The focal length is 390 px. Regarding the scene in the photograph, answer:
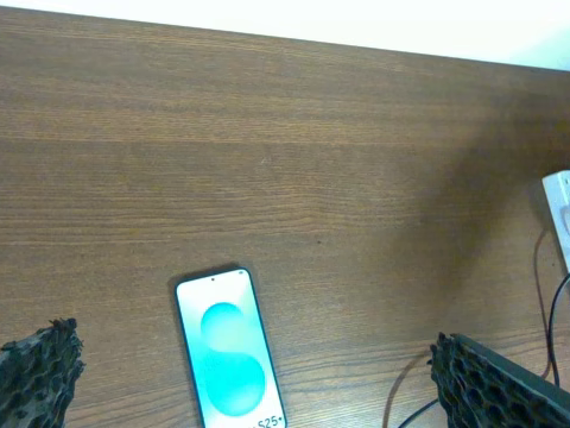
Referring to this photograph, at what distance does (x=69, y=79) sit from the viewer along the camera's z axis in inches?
15.03

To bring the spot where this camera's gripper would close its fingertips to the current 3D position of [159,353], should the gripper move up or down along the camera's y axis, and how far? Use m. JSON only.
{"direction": "down", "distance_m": 0.094}

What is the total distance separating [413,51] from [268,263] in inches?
15.21

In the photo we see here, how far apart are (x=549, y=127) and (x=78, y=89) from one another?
67.3 cm

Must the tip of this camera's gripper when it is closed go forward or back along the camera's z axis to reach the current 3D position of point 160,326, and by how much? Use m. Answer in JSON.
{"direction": "forward", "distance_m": 0.257}

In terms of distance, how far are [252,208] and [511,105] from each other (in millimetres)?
459

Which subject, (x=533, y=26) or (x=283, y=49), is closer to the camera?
(x=283, y=49)

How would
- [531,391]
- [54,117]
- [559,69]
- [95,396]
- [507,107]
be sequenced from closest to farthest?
[531,391]
[95,396]
[54,117]
[507,107]
[559,69]

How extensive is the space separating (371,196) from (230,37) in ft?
0.843

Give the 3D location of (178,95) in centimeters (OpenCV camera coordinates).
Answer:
(-11.8, -13.0, 41.9)

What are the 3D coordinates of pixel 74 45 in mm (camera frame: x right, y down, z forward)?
(-223, -178, 393)

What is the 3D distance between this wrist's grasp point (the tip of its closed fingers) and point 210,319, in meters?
0.281

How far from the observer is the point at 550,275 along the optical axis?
0.541m

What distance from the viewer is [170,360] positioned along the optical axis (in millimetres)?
347

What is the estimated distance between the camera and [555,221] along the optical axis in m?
0.570

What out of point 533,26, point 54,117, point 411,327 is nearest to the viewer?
point 54,117

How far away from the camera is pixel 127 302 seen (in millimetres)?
347

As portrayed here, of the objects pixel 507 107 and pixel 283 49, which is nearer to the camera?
pixel 283 49

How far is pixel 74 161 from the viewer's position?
363mm

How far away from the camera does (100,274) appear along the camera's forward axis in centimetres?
34.5

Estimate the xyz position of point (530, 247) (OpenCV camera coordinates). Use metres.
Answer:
(0.334, 0.046, 0.542)

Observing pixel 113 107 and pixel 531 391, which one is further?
pixel 113 107

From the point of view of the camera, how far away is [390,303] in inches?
17.43

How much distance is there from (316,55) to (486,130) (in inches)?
10.83

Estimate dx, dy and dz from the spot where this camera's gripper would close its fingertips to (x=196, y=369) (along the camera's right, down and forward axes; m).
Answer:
(-0.074, 0.107, 0.251)

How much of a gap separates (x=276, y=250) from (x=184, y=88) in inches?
8.13

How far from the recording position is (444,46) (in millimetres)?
567
